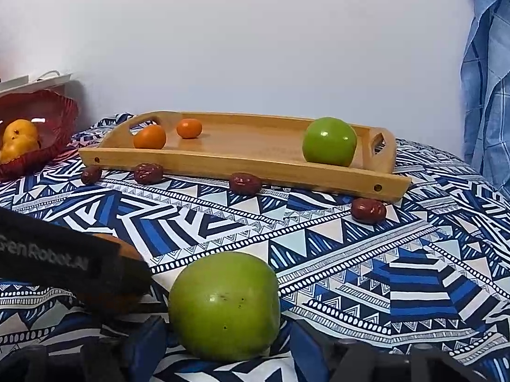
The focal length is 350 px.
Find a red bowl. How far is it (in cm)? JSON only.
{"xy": [53, 112], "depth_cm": 52.4}
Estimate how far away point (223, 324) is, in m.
0.148
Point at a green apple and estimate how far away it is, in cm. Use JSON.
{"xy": [329, 141], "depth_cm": 31.9}
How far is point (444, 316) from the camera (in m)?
0.184
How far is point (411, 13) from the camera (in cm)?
52.8
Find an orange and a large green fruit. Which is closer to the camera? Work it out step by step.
Orange: at (151, 137), depth ≈ 39.4 cm
Large green fruit: at (223, 301), depth ≈ 15.0 cm
Compare the depths: 15.0 < 39.4
Closer to the camera: large green fruit
